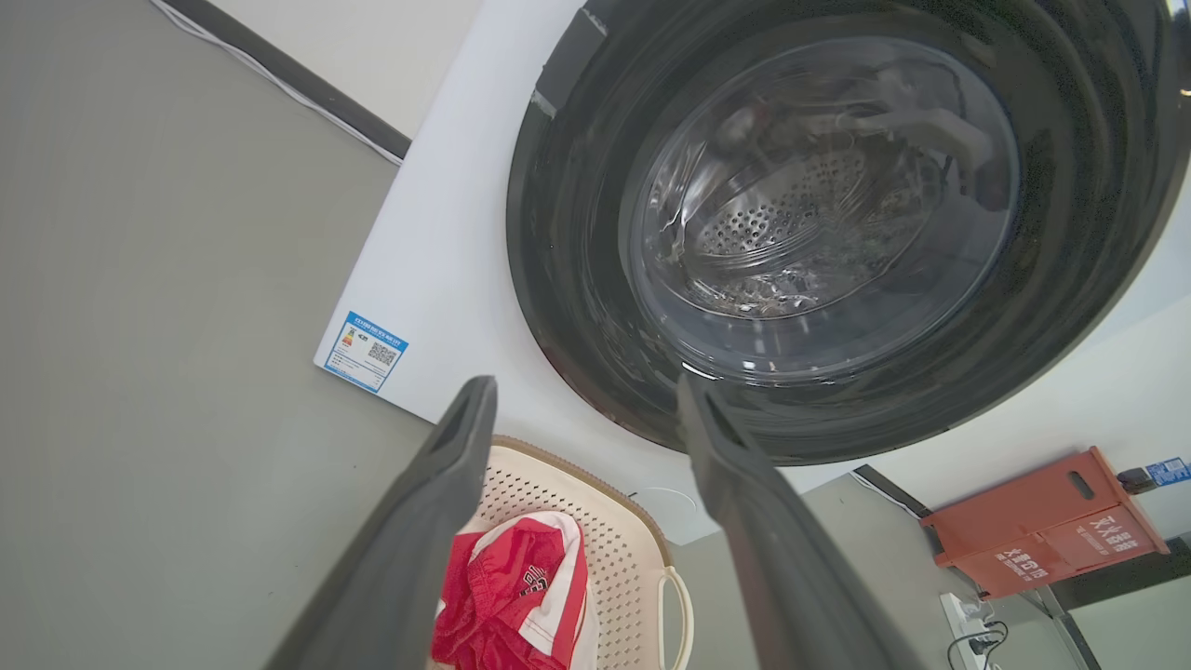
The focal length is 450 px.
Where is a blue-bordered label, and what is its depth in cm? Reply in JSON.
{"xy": [366, 352], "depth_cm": 51.5}
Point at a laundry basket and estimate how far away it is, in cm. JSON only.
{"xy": [535, 482], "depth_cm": 53.0}
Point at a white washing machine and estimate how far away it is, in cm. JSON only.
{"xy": [816, 203], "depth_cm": 39.5}
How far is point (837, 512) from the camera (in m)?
1.11
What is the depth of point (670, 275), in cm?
43.9
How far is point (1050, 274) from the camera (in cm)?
34.5
